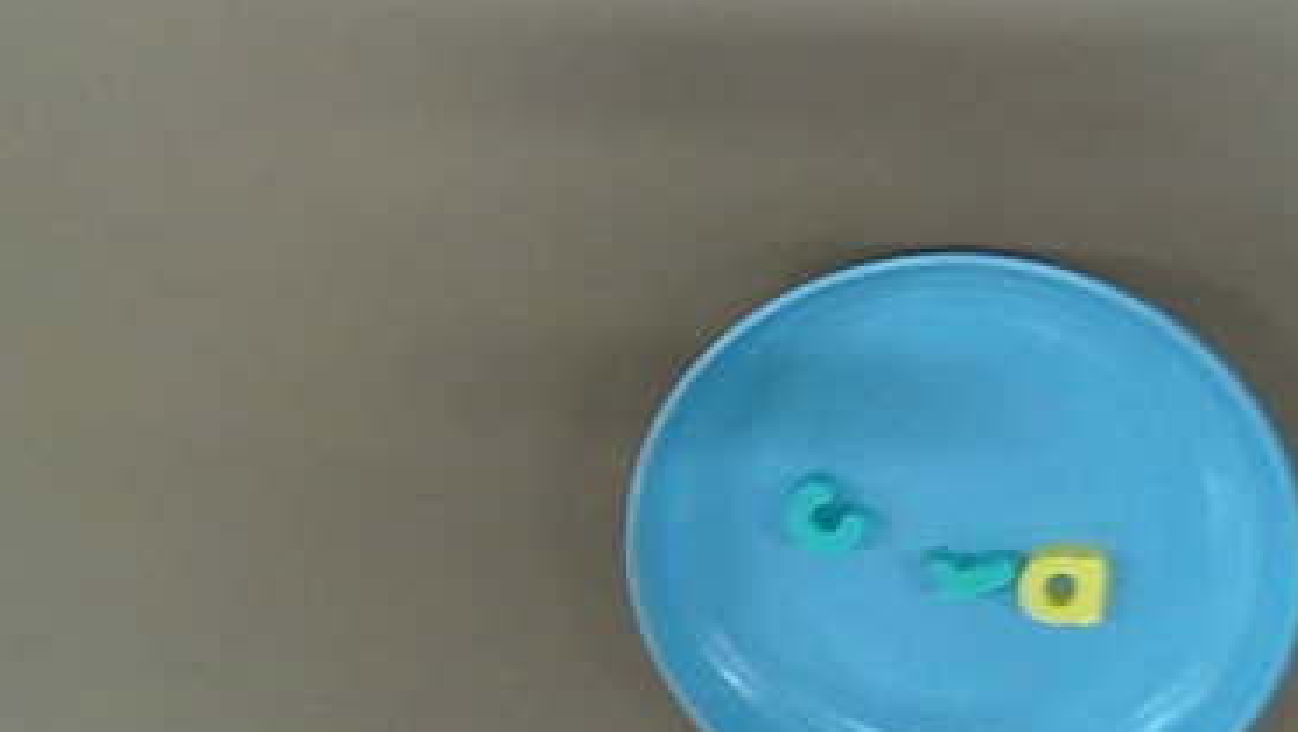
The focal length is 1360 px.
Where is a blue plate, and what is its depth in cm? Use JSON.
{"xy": [995, 401], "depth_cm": 40.6}
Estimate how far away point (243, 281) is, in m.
0.444
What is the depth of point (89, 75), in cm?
42.9
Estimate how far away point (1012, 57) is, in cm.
37.9
